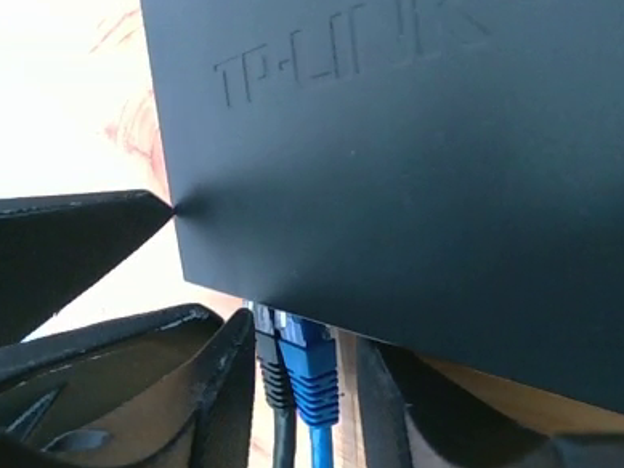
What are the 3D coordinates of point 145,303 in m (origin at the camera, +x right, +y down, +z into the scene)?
(-0.082, 0.034, 0.304)

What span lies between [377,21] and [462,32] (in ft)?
0.055

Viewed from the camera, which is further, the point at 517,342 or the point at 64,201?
the point at 64,201

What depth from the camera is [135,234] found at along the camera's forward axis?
0.172m

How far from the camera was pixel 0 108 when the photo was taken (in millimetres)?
608

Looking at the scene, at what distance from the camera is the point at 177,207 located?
171 millimetres

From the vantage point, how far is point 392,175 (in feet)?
0.308

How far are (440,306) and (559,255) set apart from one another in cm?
2.3

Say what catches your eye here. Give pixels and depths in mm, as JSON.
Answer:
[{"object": "blue plug", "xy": [312, 377], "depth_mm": 147}, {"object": "black plug", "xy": [270, 367], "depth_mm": 159}]

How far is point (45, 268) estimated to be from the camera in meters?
0.166

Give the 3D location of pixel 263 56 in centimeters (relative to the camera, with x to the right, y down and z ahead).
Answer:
(-0.9, -3.4, 11.9)

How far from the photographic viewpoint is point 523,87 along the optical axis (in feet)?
0.236

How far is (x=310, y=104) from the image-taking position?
10.9 centimetres

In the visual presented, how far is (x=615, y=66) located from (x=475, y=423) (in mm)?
46

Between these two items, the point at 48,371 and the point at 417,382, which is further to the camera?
the point at 48,371

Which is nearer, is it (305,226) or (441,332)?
(441,332)

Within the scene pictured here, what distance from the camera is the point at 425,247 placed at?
91 millimetres

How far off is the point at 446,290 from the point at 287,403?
0.083 metres
